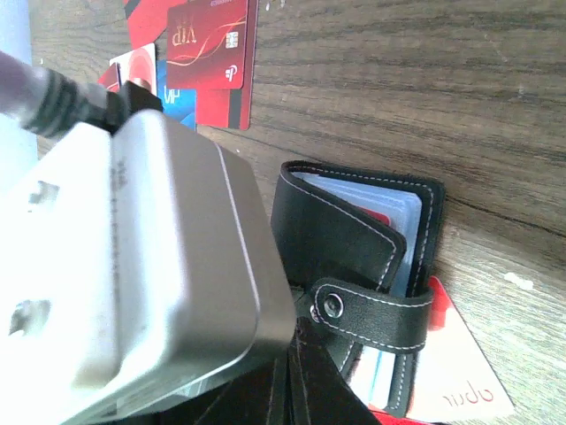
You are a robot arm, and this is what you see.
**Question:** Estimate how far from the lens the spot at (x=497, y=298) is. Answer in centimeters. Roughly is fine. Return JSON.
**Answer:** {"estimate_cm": 12}

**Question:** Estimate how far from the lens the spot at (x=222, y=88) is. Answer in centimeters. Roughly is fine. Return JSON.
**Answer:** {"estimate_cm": 21}

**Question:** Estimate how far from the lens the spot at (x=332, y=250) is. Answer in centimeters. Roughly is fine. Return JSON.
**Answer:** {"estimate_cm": 14}

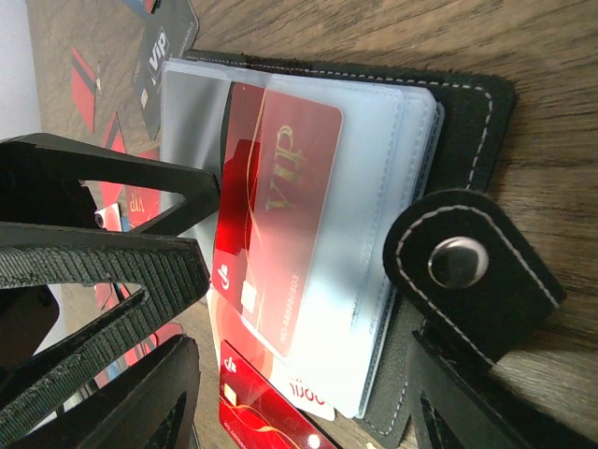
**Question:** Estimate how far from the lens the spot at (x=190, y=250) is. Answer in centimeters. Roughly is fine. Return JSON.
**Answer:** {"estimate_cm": 9}

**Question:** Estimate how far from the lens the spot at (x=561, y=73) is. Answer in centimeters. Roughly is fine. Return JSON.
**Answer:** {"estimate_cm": 7}

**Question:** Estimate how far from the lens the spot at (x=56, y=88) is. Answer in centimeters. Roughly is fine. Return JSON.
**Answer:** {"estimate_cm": 45}

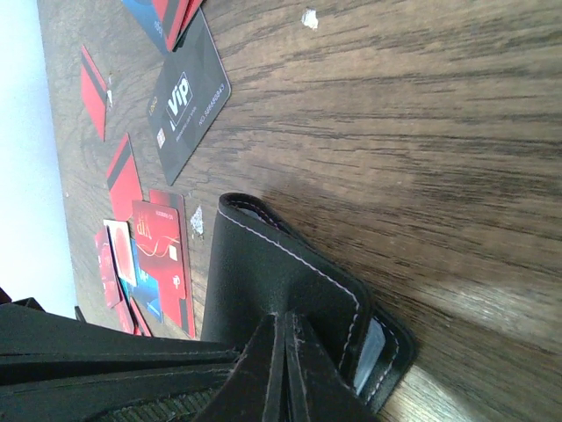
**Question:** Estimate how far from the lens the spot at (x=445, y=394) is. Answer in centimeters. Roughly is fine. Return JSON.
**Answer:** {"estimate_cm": 8}

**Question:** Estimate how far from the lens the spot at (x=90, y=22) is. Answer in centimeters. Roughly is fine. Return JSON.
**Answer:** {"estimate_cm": 29}

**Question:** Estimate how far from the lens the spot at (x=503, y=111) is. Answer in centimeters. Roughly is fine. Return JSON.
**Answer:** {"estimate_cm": 7}

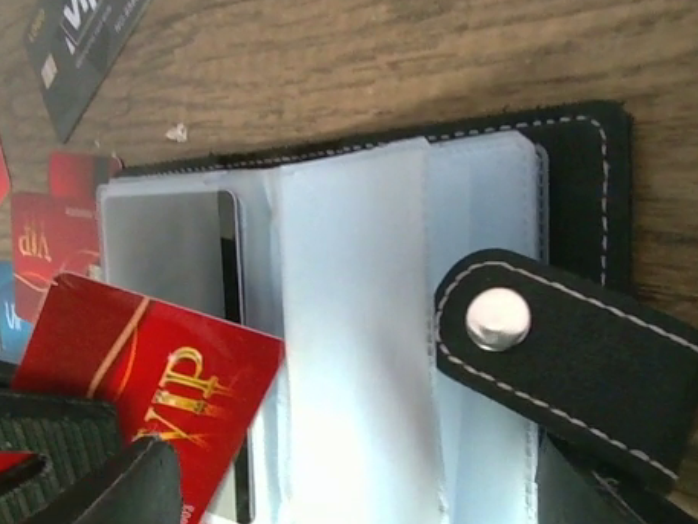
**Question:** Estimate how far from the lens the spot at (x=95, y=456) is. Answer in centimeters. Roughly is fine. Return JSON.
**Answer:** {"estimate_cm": 13}

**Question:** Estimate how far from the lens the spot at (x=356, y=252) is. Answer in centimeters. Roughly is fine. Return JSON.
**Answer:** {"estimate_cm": 12}

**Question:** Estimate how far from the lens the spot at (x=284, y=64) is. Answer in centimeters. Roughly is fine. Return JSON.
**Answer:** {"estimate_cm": 14}

